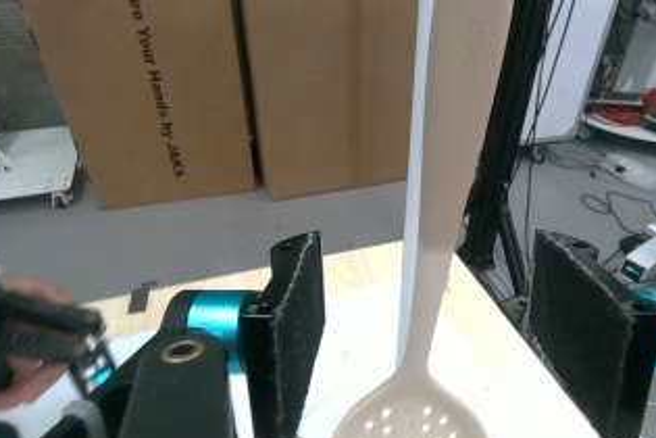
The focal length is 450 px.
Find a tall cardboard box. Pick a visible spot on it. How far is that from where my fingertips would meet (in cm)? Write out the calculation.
Where the fingertips would meet: at (416, 276), depth ≈ 11.2 cm
Tall cardboard box: at (140, 59), depth ≈ 154.7 cm
Forward = object depth - fingertip depth = 154.7 - 11.2 = 143.5 cm
Right of the fingertips ≈ -83.6 cm
Down from the fingertips ≈ -66.0 cm
Straight-line distance = √(forward² + right² + down²) = √(143.5² + (-83.6)² + (-66.0)²) = 178.7 cm
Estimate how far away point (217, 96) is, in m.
1.716
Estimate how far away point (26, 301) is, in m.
0.271
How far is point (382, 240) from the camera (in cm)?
181.2
